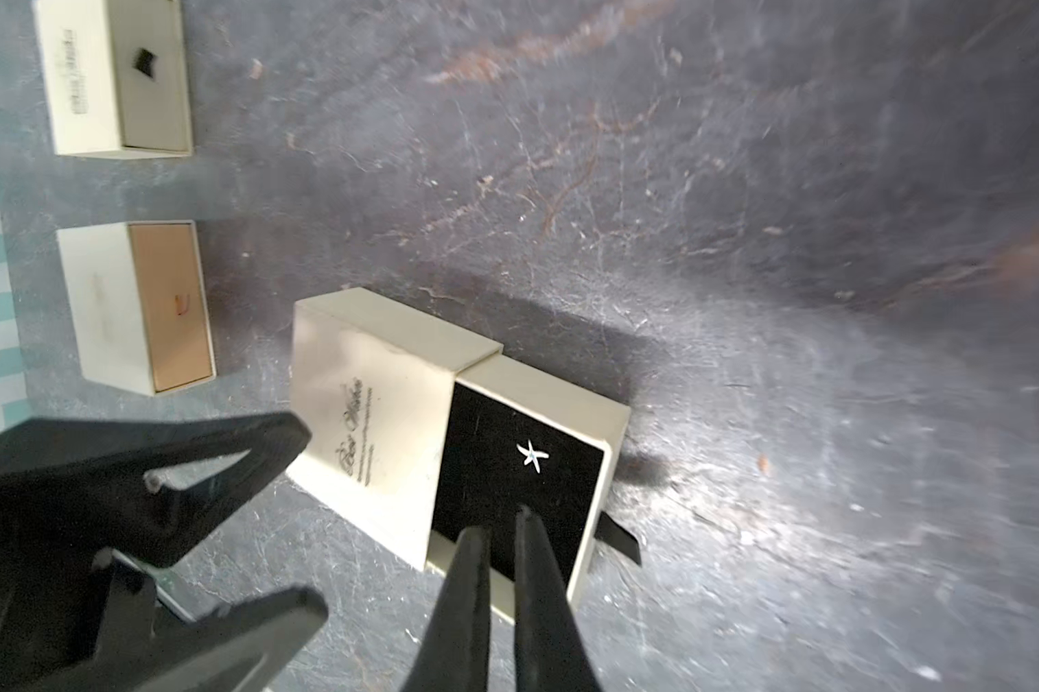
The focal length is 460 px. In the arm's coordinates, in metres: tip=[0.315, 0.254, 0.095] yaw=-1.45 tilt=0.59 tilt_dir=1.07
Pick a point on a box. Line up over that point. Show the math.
Box: at (108, 22)
Going straight down, the gripper lands at: (589, 447)
Error right in the picture ~ -0.243 m
Error up in the picture ~ 0.157 m
Picture right, in the arm's axes = (cos(yaw), sin(yaw)) = (cos(-1.45), sin(-1.45)) = (0.121, -0.993)
Picture up, in the arm's axes = (-sin(yaw), cos(yaw)) = (0.993, 0.121)
Move = error right * picture right + error up * picture up = -0.243 * (0.121, -0.993) + 0.157 * (0.993, 0.121) = (0.126, 0.260) m
Goal = tip + move = (0.315, 0.254) + (0.126, 0.260) = (0.441, 0.514) m
Length of the move = sqrt(0.126**2 + 0.260**2) = 0.289 m
Lined up already (within 0.02 m)? 0.289 >= 0.02, so no
